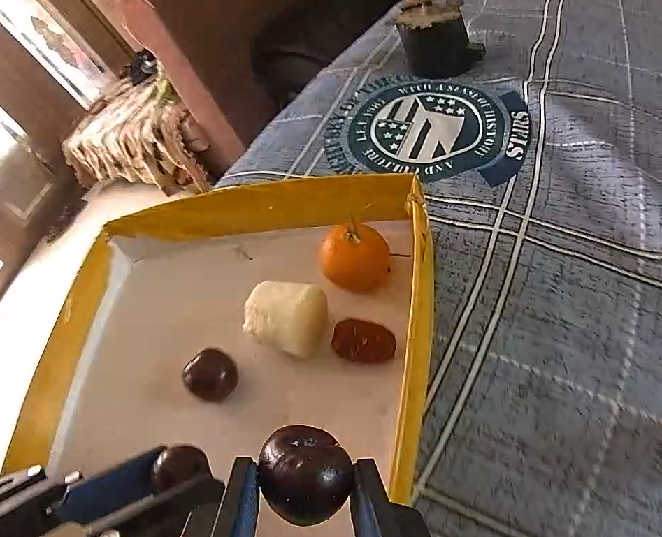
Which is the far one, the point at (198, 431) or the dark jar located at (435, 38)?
The dark jar located at (435, 38).
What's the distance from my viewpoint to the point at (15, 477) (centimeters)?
13.4 centimeters.
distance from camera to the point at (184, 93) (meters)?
1.275 meters.
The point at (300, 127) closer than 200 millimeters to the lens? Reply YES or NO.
NO.
